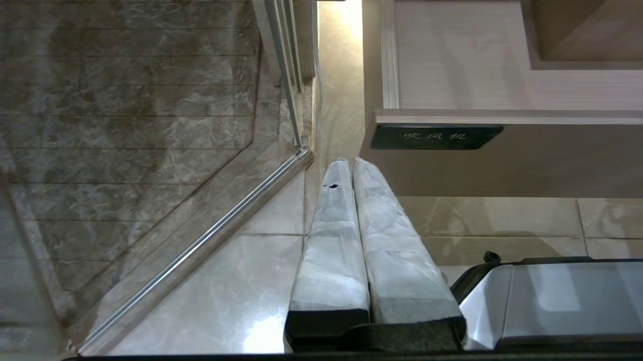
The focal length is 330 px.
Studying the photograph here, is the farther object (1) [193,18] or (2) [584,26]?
(1) [193,18]

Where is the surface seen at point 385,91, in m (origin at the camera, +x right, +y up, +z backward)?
(0.065, 0.095, -0.329)

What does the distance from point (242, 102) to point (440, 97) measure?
0.425 meters

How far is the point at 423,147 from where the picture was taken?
28.1 centimetres

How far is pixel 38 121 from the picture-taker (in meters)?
0.700

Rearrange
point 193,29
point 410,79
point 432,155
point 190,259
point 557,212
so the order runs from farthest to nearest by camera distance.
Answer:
1. point 193,29
2. point 557,212
3. point 190,259
4. point 410,79
5. point 432,155

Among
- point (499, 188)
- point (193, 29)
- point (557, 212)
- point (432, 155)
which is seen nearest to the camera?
point (432, 155)

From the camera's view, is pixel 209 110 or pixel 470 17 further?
pixel 209 110

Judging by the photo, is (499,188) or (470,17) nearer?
(499,188)

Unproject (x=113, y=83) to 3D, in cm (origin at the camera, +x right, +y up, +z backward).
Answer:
(-45.7, 22.6, -72.5)

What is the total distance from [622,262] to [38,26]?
1.198 metres

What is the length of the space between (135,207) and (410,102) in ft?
1.800

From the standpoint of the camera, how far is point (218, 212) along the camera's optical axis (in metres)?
0.632

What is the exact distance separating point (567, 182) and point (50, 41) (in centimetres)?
103.3

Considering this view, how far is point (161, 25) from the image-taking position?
771 mm

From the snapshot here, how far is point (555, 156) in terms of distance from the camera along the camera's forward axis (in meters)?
0.298

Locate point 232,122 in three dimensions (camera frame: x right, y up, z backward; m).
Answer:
(-0.188, 0.136, -0.700)

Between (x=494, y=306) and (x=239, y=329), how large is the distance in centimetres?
43.4

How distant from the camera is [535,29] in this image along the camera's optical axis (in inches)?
19.02

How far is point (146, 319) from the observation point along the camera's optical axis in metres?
0.608

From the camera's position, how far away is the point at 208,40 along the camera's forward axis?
759mm

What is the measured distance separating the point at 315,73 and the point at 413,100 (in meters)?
0.307

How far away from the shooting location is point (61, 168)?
0.669 m
